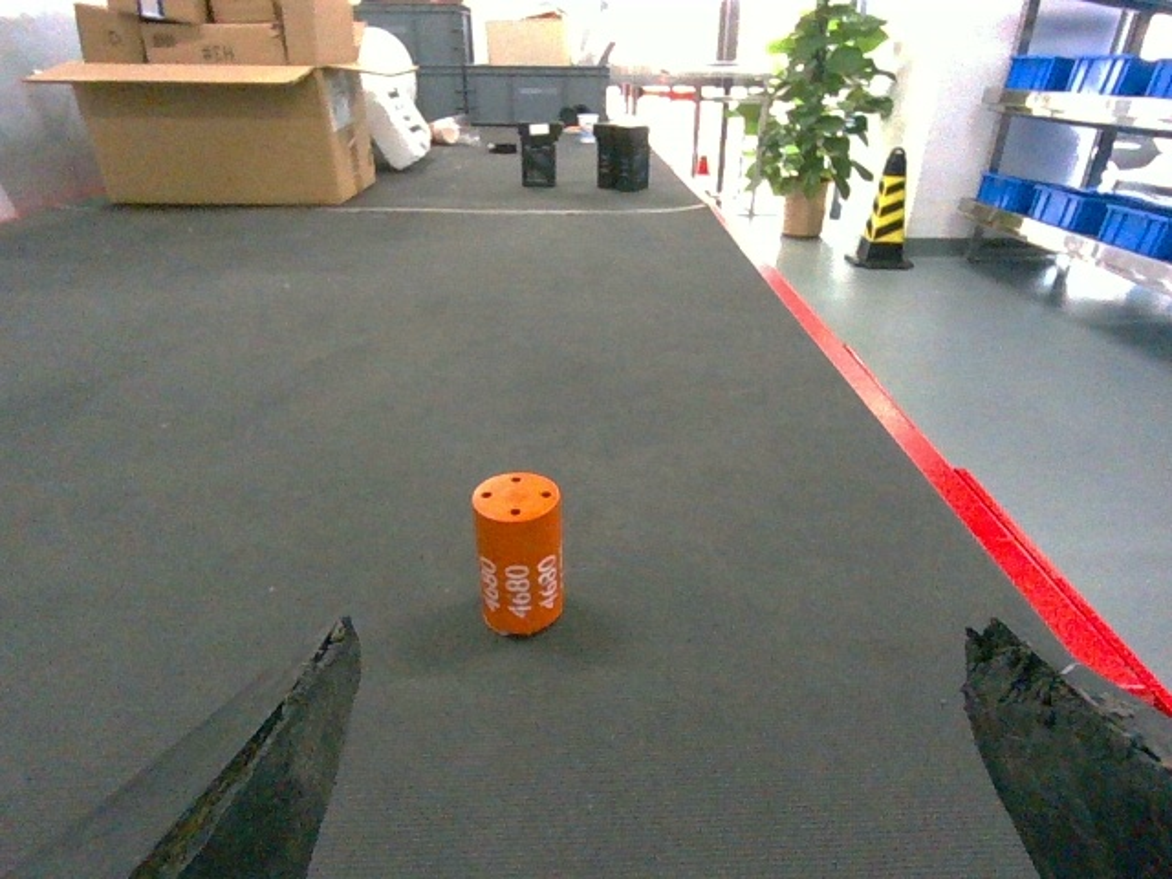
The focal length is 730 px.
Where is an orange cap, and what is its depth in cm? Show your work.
Pixel: (519, 553)
Endpoints: (514, 473), (523, 636)
Size in the image = √((523 − 514)² + (636 − 473)²) = 163 px
Actual size ≈ 8.7 cm
Distance from the camera = focal length × actual size ÷ size in the image = 730 × 8.7 ÷ 163 = 39.0 cm
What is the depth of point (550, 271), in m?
1.041
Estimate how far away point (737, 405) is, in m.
0.662
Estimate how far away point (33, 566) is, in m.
0.447
